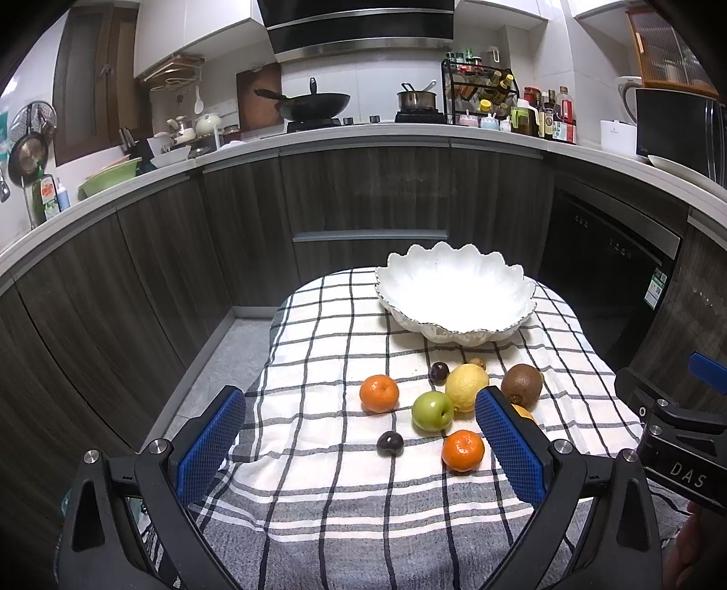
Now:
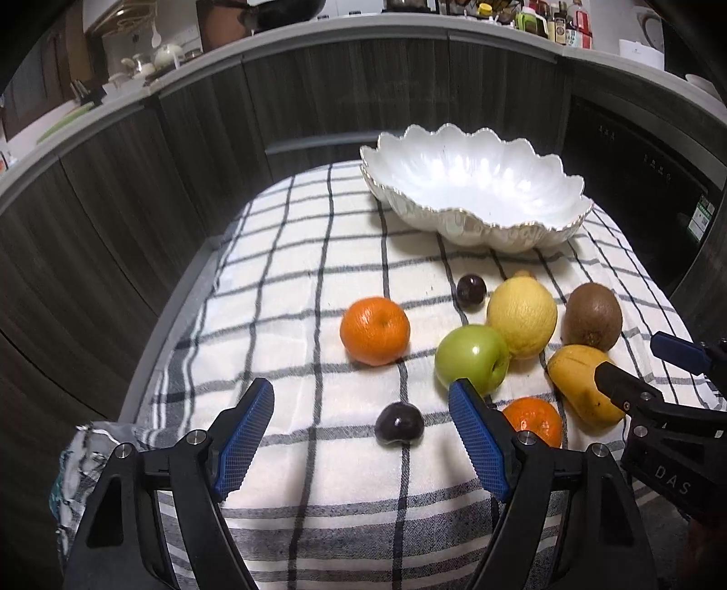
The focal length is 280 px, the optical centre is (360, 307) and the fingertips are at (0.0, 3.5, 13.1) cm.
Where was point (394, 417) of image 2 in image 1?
[387, 437]
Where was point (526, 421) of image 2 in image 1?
[459, 443]
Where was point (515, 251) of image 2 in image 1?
[474, 345]
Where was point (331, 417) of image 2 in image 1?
[352, 439]
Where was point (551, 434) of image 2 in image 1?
[474, 451]
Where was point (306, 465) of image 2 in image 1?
[336, 464]
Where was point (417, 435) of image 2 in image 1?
[400, 448]
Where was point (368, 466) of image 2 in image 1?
[372, 465]
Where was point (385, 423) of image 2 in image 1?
[382, 441]
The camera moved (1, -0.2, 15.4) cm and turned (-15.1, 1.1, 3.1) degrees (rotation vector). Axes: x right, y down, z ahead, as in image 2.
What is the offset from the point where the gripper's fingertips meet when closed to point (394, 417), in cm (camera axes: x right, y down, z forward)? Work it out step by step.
In image 1: (387, 437)
Lens distortion: too large to triangulate
Depth ≈ 15.0 cm
Right of the camera ≈ 2.0 cm
Down from the camera ≈ 6.2 cm
From the fingertips = (right, down, depth) - fingertips = (2.0, 6.2, 15.0) - (0.0, 3.5, 13.1) = (2.0, 2.7, 1.9) cm
If I closed now, would that point be between the fingertips? no
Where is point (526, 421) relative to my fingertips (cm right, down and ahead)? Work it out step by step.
In image 1: (459, 443)
Lens distortion: too large to triangulate
Depth ≈ 12.5 cm
Right of the camera ≈ 9.1 cm
Down from the camera ≈ 6.3 cm
From the fingertips = (right, down, depth) - fingertips = (9.1, 6.3, 12.5) - (0.0, 3.5, 13.1) = (9.1, 2.8, -0.6) cm
If I closed now, would that point be between the fingertips? no
